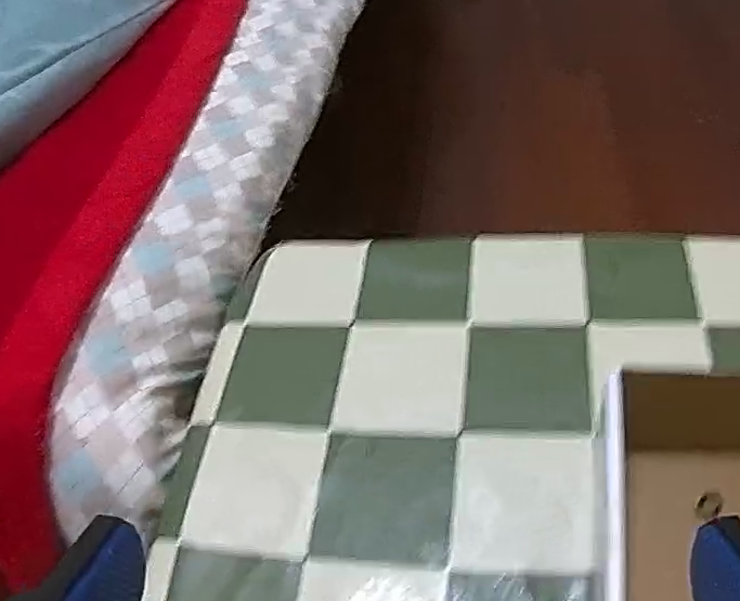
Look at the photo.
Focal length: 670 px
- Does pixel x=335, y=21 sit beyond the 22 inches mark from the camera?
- yes
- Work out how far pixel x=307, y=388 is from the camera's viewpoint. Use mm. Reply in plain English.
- From where the picture was taken, pixel x=307, y=388 is about 410 millimeters away.
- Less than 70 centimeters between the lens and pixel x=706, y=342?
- yes
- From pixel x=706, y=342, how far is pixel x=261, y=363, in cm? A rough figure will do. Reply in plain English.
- Measured in 3D, the distance from pixel x=706, y=342 to pixel x=261, y=363 is 29 centimeters.
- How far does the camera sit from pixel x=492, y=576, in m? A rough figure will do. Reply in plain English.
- Pixel x=492, y=576 appears at a camera distance of 0.31 meters.
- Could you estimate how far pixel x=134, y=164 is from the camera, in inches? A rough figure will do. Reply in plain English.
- Pixel x=134, y=164 has a depth from the camera of 22 inches.
